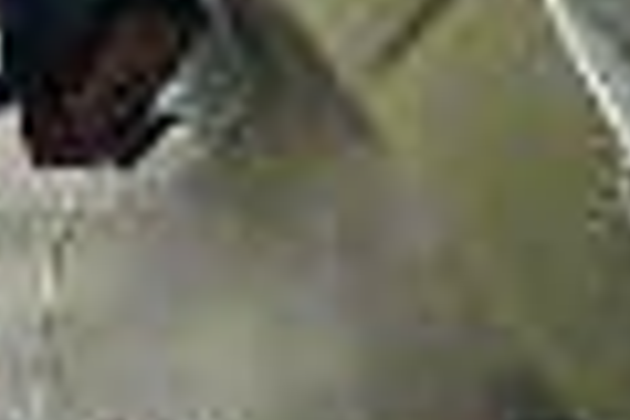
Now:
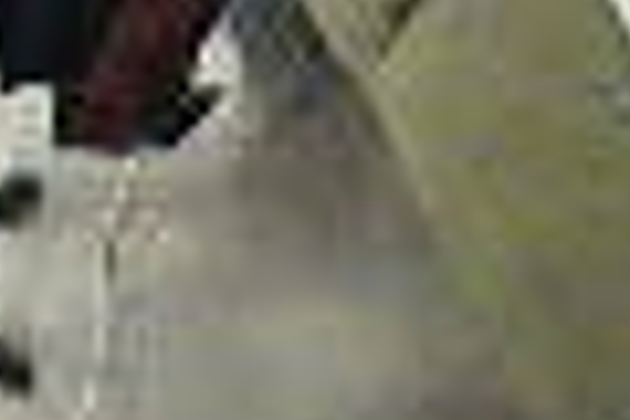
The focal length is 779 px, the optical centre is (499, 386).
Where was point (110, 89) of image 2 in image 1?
[88, 112]
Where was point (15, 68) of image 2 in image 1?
[12, 95]
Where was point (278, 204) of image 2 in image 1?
[238, 226]
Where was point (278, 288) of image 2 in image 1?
[229, 291]
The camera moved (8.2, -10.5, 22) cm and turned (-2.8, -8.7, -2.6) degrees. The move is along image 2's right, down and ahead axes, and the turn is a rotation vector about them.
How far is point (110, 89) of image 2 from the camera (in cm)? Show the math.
Same point in image 1: (88, 112)
Lens distortion: too large to triangulate
Depth by eye ≈ 95.6 cm
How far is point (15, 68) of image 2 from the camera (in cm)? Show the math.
Same point in image 1: (12, 95)
Lens distortion: too large to triangulate
Depth by eye ≈ 88.9 cm
